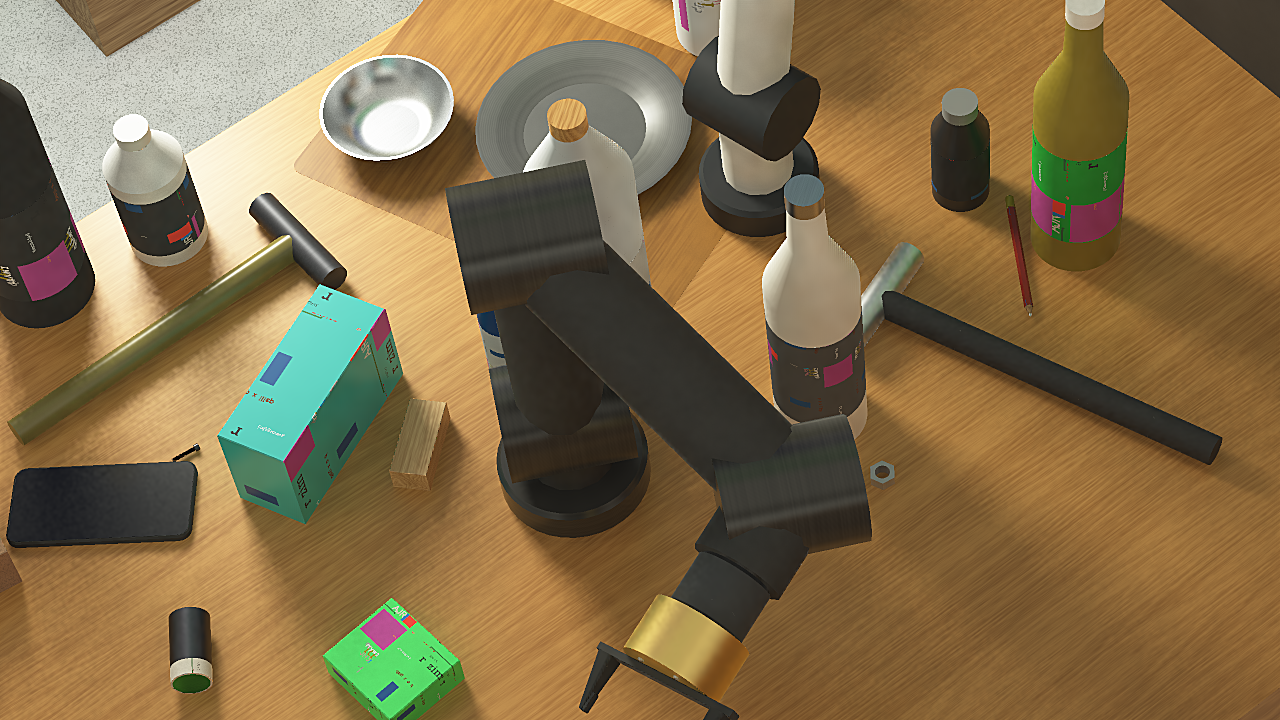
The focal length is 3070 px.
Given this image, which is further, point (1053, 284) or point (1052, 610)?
point (1053, 284)

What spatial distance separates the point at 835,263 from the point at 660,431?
0.232 meters

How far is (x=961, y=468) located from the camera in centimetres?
248.6

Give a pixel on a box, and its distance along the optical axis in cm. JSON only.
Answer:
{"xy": [393, 665], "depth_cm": 239.6}

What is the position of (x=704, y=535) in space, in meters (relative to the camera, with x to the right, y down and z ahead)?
(0.046, 0.125, 2.194)

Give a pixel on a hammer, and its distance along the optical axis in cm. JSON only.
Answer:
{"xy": [189, 315], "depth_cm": 261.6}

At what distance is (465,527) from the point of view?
8.192 feet

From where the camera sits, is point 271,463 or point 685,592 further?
point 271,463

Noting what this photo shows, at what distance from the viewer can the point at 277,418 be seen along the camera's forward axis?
2.459 m

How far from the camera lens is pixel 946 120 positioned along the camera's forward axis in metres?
2.554

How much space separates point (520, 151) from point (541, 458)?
1.310ft

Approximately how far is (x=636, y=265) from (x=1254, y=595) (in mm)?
550

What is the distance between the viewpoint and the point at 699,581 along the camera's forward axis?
2.174 m

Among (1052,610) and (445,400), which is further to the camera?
(445,400)

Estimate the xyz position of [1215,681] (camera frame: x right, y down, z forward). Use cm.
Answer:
(44.1, 24.7, 235.6)

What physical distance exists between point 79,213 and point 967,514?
175.5 cm

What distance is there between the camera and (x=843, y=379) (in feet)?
7.973

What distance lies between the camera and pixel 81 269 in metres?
2.636

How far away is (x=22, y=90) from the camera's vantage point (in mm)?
4015
